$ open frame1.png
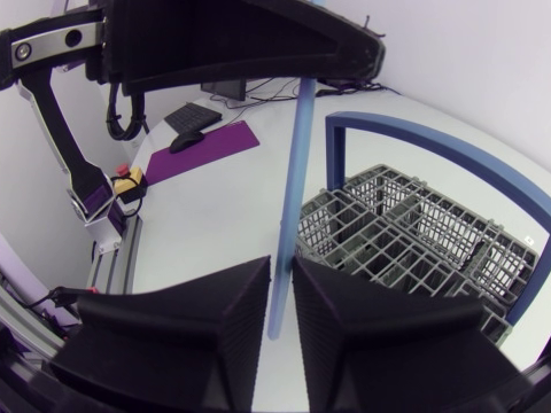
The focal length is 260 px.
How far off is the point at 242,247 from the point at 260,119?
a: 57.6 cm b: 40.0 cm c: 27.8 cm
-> a
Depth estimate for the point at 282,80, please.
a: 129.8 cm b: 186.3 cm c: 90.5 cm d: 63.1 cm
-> a
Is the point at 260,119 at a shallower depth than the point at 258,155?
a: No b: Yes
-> a
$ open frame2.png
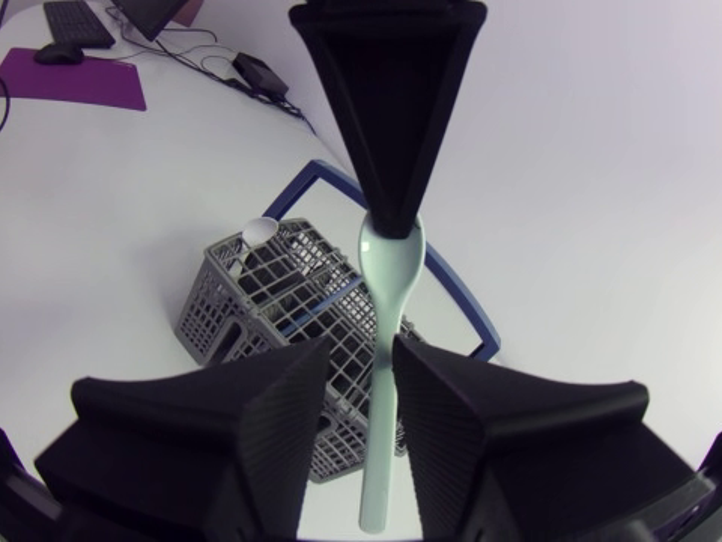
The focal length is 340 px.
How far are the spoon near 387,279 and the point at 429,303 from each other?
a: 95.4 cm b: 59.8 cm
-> b
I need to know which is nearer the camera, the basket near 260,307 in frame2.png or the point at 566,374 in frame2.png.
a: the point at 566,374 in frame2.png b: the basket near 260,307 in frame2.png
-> b
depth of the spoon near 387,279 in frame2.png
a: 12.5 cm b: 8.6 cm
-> a
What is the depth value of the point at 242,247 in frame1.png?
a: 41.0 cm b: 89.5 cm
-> a
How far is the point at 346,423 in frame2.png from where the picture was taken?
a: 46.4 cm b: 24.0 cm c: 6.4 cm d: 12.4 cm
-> b
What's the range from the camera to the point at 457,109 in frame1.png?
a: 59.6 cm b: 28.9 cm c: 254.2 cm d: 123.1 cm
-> a
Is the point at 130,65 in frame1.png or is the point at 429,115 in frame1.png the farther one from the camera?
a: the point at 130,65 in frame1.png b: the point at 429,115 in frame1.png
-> b
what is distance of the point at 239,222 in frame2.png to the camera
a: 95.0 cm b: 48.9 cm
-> b
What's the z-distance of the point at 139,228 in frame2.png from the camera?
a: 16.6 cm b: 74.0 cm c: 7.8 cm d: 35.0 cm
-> d
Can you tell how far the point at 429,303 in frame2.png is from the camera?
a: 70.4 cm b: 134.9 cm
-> a
